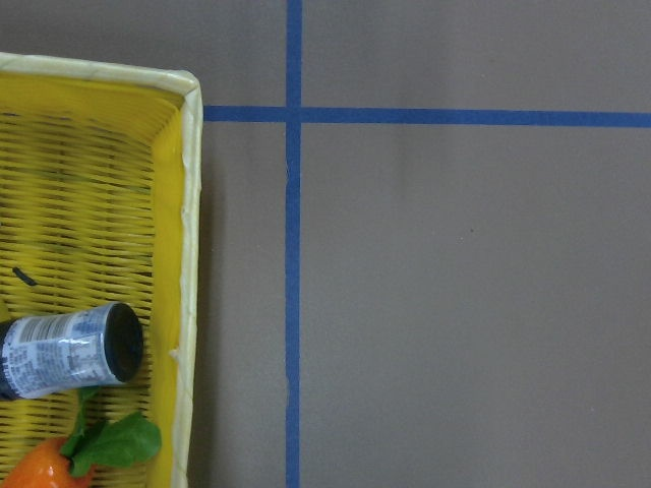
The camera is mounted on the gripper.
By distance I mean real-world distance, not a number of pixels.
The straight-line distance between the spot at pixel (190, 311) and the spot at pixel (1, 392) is 12.7 cm.
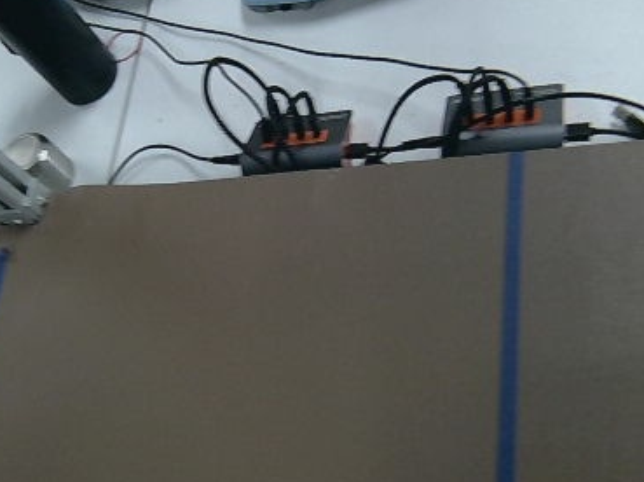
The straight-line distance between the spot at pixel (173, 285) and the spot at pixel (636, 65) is 41.5 cm.
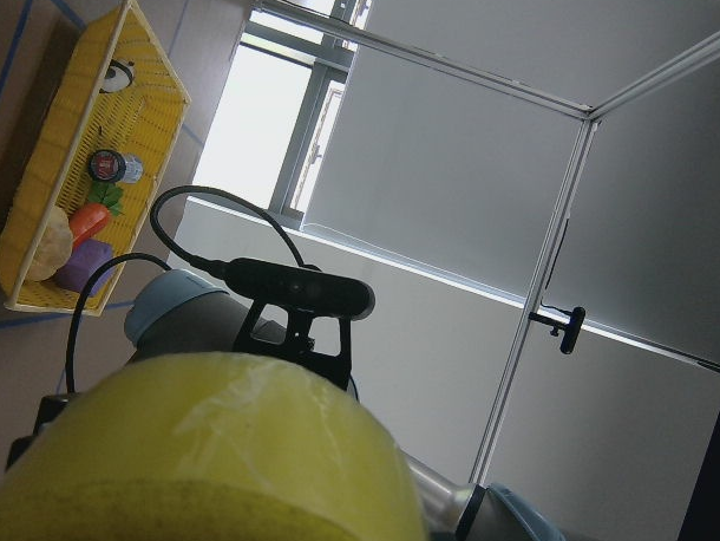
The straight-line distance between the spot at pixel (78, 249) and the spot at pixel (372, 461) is 76.4 cm.
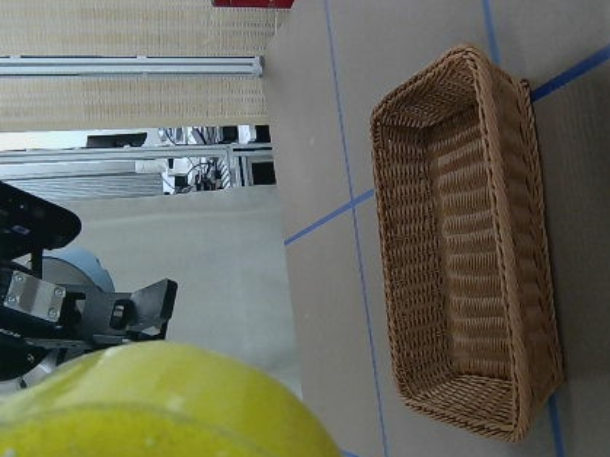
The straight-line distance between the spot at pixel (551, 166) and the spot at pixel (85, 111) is 138.8 cm.
